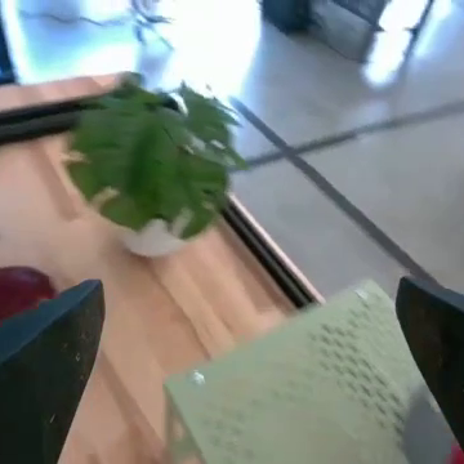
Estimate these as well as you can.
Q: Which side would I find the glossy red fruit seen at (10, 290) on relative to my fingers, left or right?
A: Left
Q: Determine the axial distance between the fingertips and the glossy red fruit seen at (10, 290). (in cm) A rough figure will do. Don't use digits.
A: Twenty-eight centimetres
